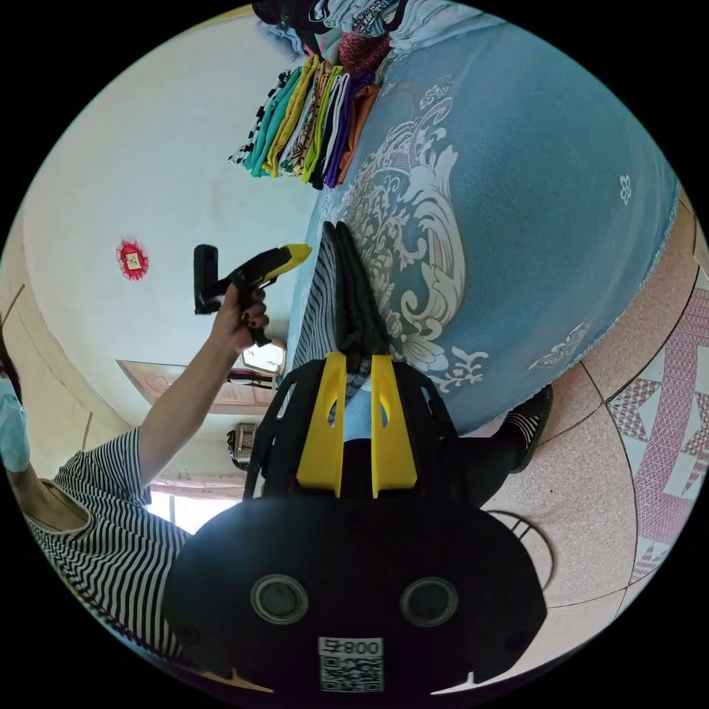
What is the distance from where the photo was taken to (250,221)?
2.868 ft

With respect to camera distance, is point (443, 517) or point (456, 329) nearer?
point (443, 517)

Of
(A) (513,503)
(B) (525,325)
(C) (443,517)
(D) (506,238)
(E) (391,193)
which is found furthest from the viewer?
(A) (513,503)

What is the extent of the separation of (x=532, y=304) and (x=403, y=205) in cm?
15.8

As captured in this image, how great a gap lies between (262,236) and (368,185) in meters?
0.958

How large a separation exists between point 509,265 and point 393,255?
12.0 centimetres

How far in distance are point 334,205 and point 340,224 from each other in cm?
22.1

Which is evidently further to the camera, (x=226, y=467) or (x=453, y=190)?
(x=226, y=467)

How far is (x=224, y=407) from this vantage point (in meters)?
2.588

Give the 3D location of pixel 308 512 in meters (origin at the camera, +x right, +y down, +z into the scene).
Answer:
(-0.013, 0.040, 0.046)

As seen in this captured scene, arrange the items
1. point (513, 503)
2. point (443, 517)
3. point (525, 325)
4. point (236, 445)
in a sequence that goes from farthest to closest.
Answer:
1. point (236, 445)
2. point (513, 503)
3. point (525, 325)
4. point (443, 517)

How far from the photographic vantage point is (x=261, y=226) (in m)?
0.917

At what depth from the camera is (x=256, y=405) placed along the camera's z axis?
9.164 feet

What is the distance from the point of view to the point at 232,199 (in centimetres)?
74.4

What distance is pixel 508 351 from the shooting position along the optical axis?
0.164 m

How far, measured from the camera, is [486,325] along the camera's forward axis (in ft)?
0.479

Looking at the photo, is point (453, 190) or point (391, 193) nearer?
point (453, 190)

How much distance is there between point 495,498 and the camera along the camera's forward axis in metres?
0.637

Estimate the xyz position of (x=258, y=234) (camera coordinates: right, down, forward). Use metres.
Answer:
(-0.551, -0.690, 0.945)

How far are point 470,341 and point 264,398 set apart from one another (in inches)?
117.81

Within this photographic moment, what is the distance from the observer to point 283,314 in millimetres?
1431

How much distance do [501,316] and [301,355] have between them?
595mm

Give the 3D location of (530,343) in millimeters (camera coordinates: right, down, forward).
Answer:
(165, -17, 158)
